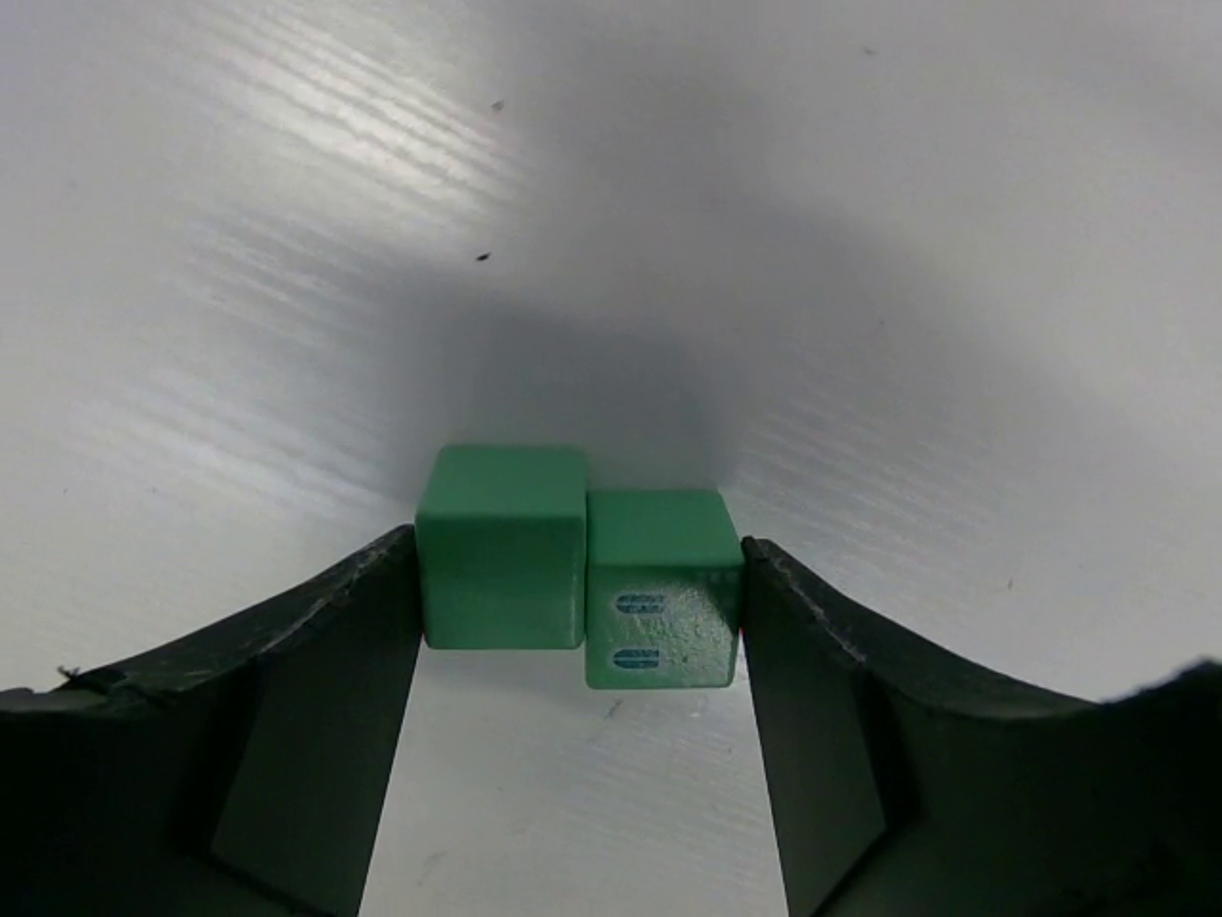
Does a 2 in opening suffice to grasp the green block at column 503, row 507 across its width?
yes
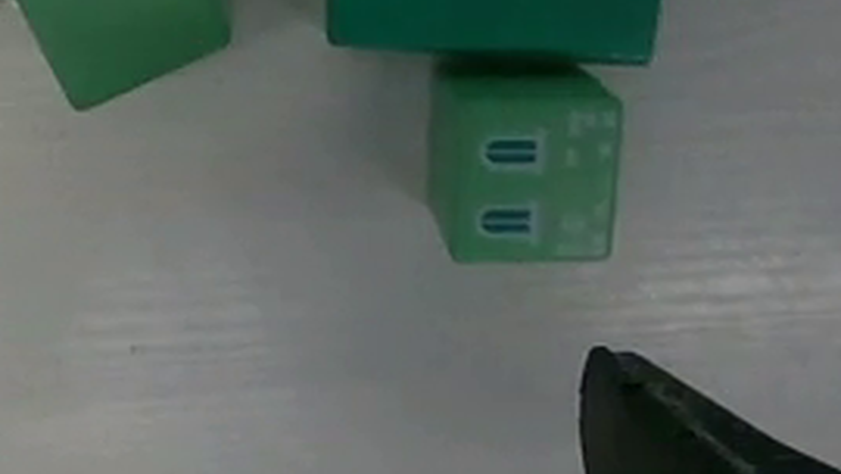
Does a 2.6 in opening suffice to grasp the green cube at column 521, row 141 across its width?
yes
